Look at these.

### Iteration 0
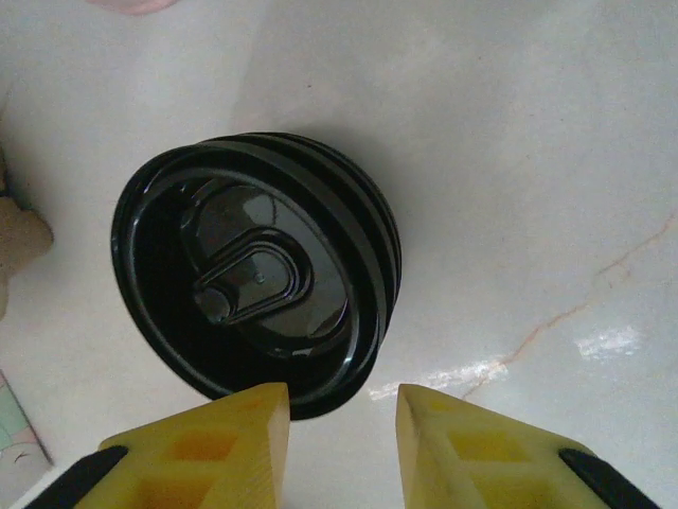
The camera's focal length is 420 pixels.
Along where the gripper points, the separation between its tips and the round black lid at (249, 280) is 0.06 m.

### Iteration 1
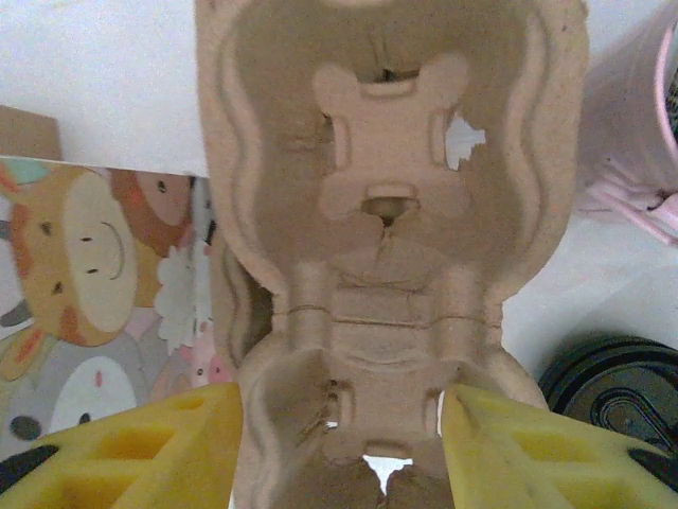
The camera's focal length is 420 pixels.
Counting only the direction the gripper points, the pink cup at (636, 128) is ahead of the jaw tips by 0.07 m.
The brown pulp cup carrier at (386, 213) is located 0.09 m from the end effector's fingertips.
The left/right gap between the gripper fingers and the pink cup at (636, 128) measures 0.09 m to the right.

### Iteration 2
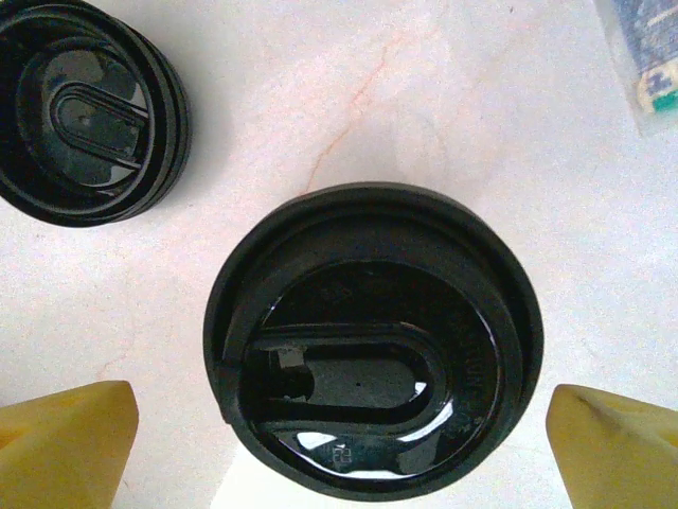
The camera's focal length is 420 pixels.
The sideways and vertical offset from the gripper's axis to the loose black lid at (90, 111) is 0.11 m to the left and 0.05 m up.

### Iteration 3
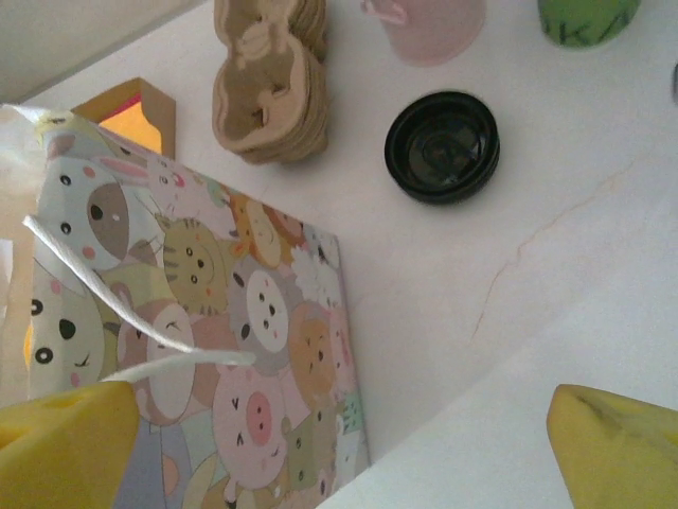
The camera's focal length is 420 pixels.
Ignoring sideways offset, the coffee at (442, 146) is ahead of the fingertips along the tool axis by 0.28 m.

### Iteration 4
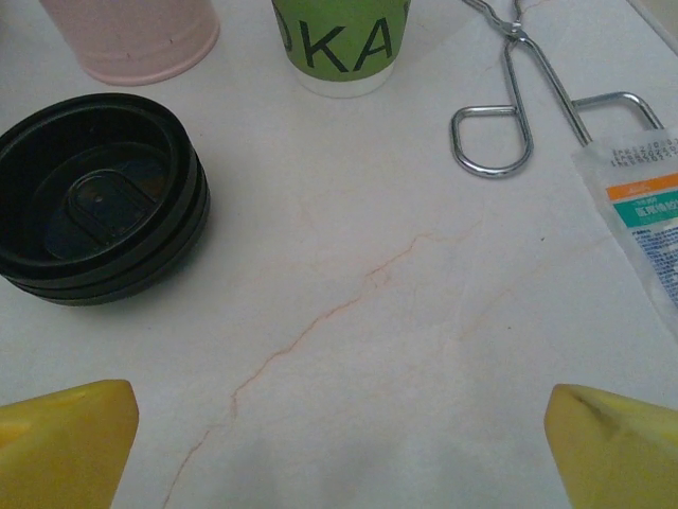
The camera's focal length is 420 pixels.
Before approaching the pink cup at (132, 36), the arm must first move 0.11 m to the left and 0.08 m up.
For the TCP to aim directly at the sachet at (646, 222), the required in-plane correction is 0.14 m to the right and 0.00 m up.
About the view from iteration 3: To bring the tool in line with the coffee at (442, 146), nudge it right.
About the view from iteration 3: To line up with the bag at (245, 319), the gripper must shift left.
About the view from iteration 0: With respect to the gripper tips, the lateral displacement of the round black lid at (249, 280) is 0.03 m to the left.
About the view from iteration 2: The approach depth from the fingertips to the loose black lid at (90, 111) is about 0.12 m.
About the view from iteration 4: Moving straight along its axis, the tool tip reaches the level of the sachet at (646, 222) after 0.10 m.
